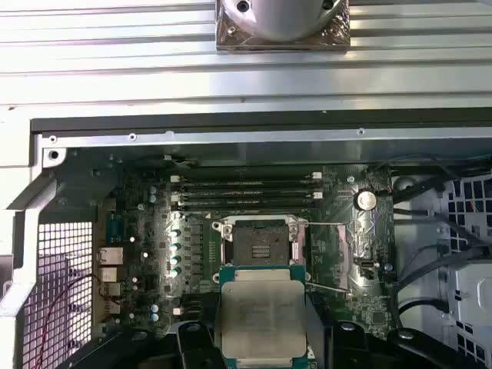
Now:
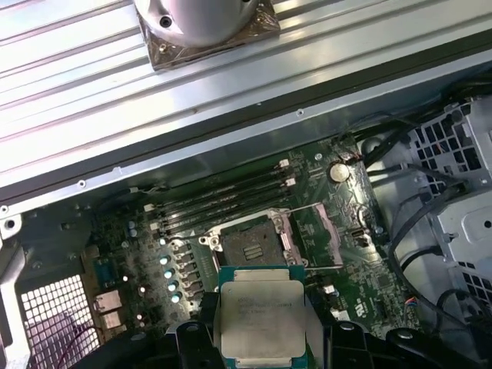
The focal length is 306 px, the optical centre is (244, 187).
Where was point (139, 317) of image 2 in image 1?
[134, 279]
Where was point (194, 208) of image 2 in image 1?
[217, 193]
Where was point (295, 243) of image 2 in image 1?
[304, 255]
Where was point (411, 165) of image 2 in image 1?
[438, 215]
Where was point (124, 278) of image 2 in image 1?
[131, 239]
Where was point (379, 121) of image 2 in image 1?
[420, 162]
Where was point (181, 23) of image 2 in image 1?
[257, 12]
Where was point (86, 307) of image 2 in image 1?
[89, 254]
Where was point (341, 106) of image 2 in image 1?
[402, 137]
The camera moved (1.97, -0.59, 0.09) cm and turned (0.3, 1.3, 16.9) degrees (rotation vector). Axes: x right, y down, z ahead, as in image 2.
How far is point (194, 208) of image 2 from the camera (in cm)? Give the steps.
In image 1: (217, 193)
Lens distortion: small
Without the rotation = (217, 193) rotated by (-0.3, -1.3, -16.9) degrees = (213, 203)
Disparity in x = 213 − 194 = 19 px
Pixels from centre = 213 − 244 = -31 px
Depth = (focal length × move right − pixels from centre × move ahead) ÷ disparity = (306 × 1.97 − (-31) × 0.09) ÷ 19 = (602.82 − (-2.79)) ÷ 19 = 605.61 ÷ 19 = 31.9 cm
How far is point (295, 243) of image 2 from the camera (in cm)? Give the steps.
In image 1: (304, 255)
Lens distortion: small
Without the rotation = (304, 255) rotated by (-0.3, -1.3, -16.9) degrees = (314, 237)
Disparity in x = 314 − 295 = 19 px
Pixels from centre = 314 − 244 = 70 px
Depth = (focal length × move right − pixels from centre × move ahead) ÷ disparity = (306 × 1.97 − 70 × 0.09) ÷ 19 = (602.82 − 6.3) ÷ 19 = 596.52 ÷ 19 = 31.4 cm
